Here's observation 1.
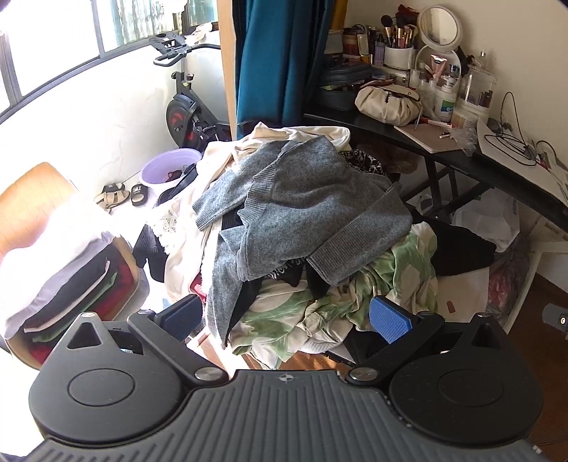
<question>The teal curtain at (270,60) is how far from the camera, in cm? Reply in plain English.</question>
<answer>Looks like 67.1 cm.</answer>
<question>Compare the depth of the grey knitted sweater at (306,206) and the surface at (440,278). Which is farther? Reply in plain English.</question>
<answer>The surface at (440,278) is further away.</answer>
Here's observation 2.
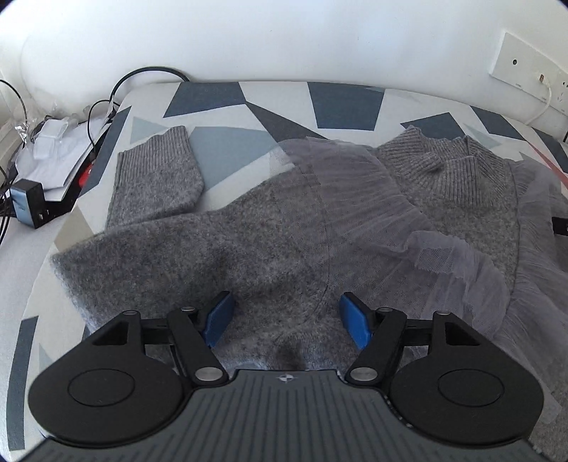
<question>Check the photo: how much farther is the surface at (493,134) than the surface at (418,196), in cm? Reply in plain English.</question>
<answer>7.4 cm, approximately.</answer>
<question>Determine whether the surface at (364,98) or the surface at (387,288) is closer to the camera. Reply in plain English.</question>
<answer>It looks like the surface at (387,288) is nearer.</answer>
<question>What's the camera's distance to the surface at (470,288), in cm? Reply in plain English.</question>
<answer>I'd estimate 14.7 cm.</answer>
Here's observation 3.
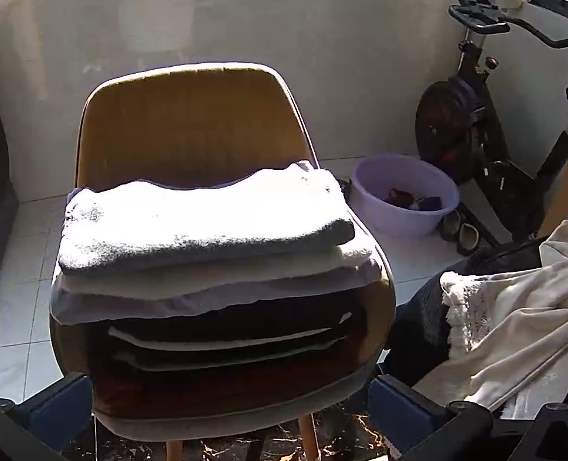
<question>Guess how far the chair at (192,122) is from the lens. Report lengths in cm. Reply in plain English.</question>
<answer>I'd say 77.8 cm.</answer>
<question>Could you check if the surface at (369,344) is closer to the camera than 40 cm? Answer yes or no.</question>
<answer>No</answer>
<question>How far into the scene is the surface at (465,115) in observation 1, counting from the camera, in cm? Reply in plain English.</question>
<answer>Approximately 74.2 cm.</answer>
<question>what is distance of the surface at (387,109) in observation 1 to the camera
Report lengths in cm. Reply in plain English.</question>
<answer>It's roughly 71.2 cm from the lens.</answer>
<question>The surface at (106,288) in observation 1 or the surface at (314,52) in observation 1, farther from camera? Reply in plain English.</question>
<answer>The more distant is the surface at (314,52) in observation 1.</answer>
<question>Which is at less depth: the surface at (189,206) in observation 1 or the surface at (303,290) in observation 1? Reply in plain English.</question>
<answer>I'd say the surface at (303,290) in observation 1.</answer>
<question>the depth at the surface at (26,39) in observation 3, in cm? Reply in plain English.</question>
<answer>The surface at (26,39) in observation 3 sits about 131.7 cm away.</answer>
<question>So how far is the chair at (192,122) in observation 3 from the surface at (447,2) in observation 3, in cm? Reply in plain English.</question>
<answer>About 153.2 cm.</answer>
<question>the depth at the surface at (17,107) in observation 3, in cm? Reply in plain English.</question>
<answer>The depth is 144.8 cm.</answer>
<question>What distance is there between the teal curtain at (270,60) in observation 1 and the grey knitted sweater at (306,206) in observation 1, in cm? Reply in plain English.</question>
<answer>Roughly 49.7 cm.</answer>
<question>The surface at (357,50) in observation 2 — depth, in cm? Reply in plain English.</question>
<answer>Approximately 27.5 cm.</answer>
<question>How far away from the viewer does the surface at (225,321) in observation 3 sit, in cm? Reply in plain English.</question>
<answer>About 60.6 cm from the camera.</answer>
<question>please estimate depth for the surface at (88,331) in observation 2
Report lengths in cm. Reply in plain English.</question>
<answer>It's roughly 15.1 cm from the lens.</answer>
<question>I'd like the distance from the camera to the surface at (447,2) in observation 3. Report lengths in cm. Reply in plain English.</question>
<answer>Approximately 169.4 cm.</answer>
